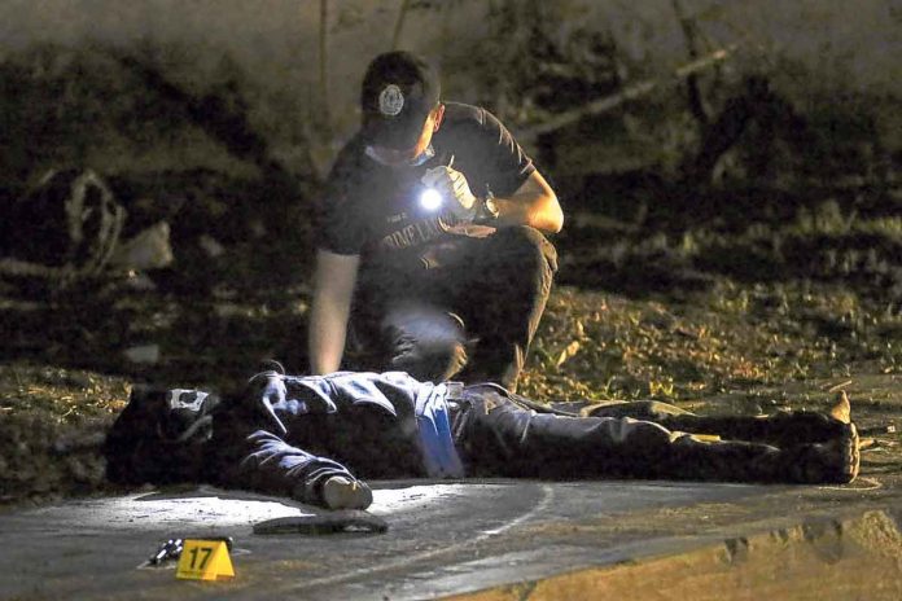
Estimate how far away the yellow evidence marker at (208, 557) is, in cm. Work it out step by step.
Opposite edges: (175, 568), (234, 567)
Physical size parallel to the image plane ≈ 11.5 cm
Size in pixels = √((234 − 175)² + (568 − 567)²) = 59 px
Focal length ≈ 3730 px
Depth = focal length × physical size ÷ size in pixels = 3730 × 11.5 ÷ 59 = 727.0 cm
